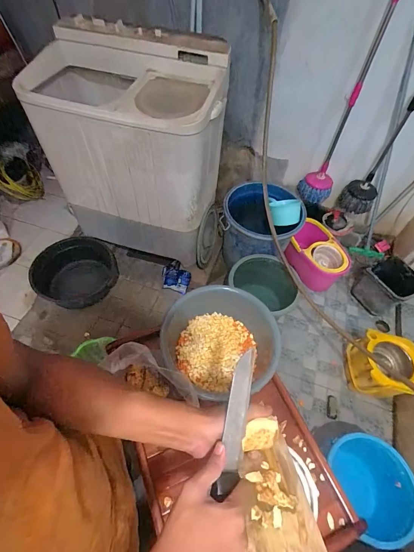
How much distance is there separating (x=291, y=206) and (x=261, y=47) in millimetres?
863

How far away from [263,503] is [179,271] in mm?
1223

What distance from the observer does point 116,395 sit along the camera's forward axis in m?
0.37

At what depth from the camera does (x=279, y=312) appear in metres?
1.29

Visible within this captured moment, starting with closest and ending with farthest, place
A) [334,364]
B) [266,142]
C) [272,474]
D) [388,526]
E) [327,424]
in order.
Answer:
1. [272,474]
2. [388,526]
3. [327,424]
4. [334,364]
5. [266,142]

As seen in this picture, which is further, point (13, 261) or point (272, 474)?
point (13, 261)

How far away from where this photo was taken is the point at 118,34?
104.2 cm

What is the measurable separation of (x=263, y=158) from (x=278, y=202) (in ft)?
1.21

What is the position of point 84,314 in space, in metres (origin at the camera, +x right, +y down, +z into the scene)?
(-0.643, 0.202, 1.522)

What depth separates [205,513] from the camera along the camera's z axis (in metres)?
0.30

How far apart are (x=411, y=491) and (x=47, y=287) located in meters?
1.75

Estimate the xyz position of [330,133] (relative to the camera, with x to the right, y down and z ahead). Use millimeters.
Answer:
(735, -848, 1723)

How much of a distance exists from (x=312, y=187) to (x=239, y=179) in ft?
1.53

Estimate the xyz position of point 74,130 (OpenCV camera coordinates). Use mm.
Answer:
(-475, -522, 1038)

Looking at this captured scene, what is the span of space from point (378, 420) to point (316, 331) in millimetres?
480

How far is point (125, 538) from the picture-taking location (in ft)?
1.45

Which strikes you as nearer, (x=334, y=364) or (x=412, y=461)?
(x=412, y=461)

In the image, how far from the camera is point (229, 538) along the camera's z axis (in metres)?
0.29

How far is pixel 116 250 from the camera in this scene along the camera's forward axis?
65.33 inches

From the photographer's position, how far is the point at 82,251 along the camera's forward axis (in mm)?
1615

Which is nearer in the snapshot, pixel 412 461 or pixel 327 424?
pixel 412 461

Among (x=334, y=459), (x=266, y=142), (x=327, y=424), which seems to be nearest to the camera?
(x=334, y=459)

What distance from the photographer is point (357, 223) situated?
1.82 m
